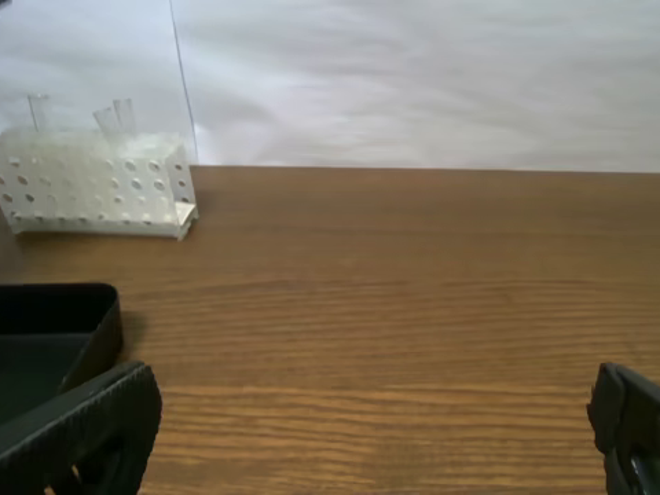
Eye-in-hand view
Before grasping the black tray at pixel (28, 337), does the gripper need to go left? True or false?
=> True.
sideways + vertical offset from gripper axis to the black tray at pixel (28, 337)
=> The gripper should go 0.264 m to the left and 0.143 m down.
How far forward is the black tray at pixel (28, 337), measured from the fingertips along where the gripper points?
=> 0.188 m from the fingertips.
